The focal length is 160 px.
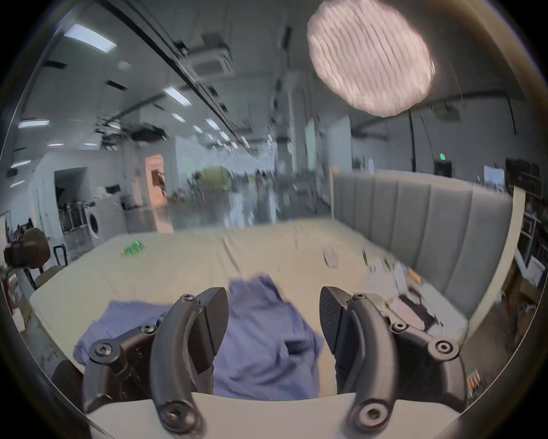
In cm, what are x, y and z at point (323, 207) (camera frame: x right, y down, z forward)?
(118.5, -29.0, 375.8)

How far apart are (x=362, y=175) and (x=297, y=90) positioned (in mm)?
6376

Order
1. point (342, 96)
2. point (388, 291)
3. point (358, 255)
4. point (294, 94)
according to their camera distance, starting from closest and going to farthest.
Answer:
point (388, 291)
point (358, 255)
point (342, 96)
point (294, 94)

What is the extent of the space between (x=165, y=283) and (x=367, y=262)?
0.819 metres

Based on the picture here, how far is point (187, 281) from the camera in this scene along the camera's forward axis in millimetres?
534

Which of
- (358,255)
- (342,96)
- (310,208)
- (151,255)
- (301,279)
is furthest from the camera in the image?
(310,208)

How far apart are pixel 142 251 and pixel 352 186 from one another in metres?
1.344

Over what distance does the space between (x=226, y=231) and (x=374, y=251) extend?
886 millimetres

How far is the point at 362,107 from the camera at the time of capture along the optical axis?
0.904m

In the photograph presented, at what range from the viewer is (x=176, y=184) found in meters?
6.228

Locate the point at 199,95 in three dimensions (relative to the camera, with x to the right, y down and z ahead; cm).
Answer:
(-243.2, -403.5, 391.1)

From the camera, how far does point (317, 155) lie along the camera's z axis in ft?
12.560

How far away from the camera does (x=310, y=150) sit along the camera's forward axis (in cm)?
412.0

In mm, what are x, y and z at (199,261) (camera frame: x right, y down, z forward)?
(-346, 195, 684)

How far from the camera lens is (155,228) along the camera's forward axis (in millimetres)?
3114

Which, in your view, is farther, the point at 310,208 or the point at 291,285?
the point at 310,208

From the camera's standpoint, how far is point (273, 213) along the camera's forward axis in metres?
3.568

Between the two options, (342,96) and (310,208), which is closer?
(342,96)

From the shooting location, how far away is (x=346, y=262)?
617 millimetres

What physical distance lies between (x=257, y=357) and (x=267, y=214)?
3.270 metres

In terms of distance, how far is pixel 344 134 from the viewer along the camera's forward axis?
2.503 m

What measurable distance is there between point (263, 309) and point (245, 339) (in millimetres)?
114

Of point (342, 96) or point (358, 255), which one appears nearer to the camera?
point (358, 255)
